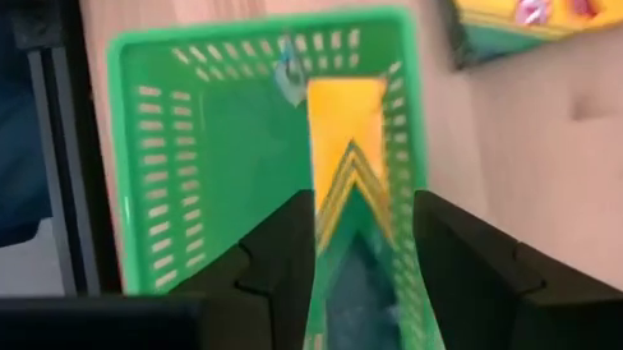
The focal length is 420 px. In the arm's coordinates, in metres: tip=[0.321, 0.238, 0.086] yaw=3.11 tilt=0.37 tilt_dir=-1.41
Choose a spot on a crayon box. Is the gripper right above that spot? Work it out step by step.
Crayon box: at (351, 187)
Going straight down, the gripper lands at: (369, 207)
Offset right in the image ≈ -0.005 m
Offset up in the image ≈ 0.005 m
Image right, in the arm's axes = (cos(yaw), sin(yaw)) = (cos(3.11), sin(3.11)) = (-1.000, 0.032)
Image up, in the arm's axes = (-sin(yaw), cos(yaw)) = (-0.032, -1.000)
Move = offset right × image right + offset up × image up = -0.005 × (-1.000, 0.032) + 0.005 × (-0.032, -1.000) = (0.005, -0.005) m
New position = tip + move = (0.321, 0.238) + (0.005, -0.005) = (0.326, 0.233) m
Distance to move = √(0.005² + (-0.005)²) = 0.007 m
Lined up (within 0.02 m)? 0.007 < 0.02, so yes
